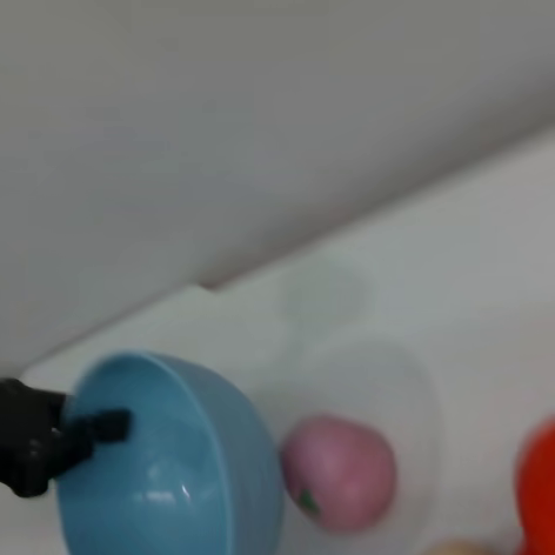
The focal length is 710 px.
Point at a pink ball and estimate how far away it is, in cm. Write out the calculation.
Position in the image: (340, 472)
Edge pixels: (339, 418), (339, 533)
Apparent size = 533 − 418 = 115 px
Real size ≈ 5.9 cm
Depth = focal length × real size / apparent size = 710 × 5.9 / 115 = 36.4 cm
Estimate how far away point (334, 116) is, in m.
0.471
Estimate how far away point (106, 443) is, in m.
0.451
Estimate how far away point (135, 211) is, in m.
0.596
